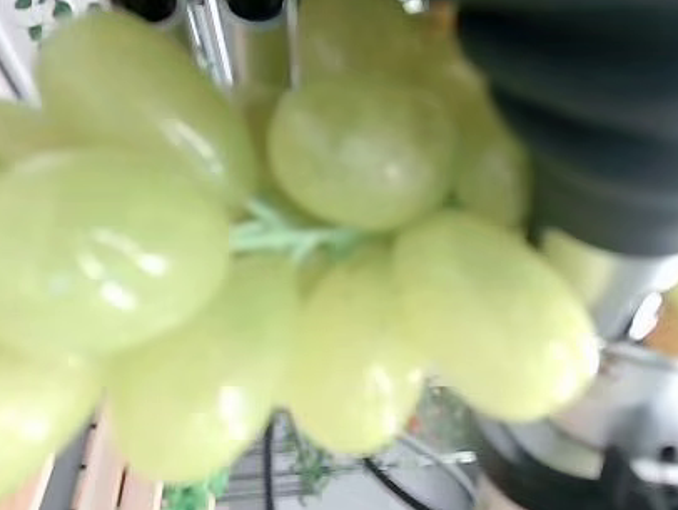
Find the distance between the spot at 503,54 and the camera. 2.3 inches
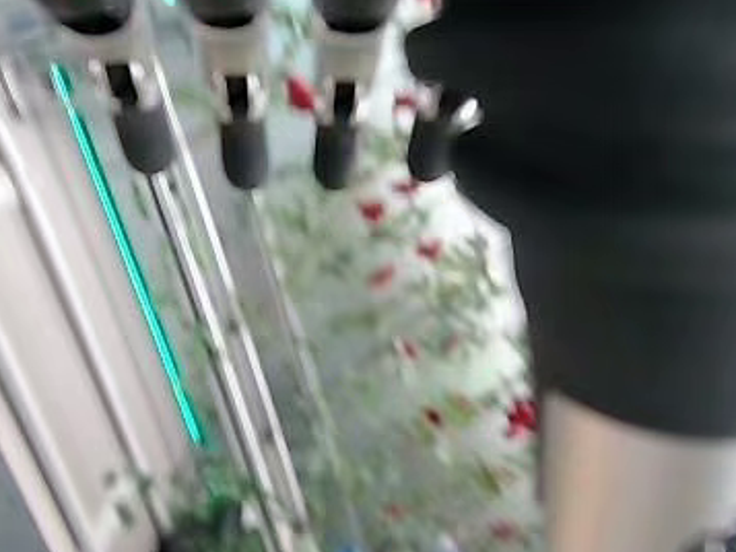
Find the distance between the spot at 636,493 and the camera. 3.5 inches
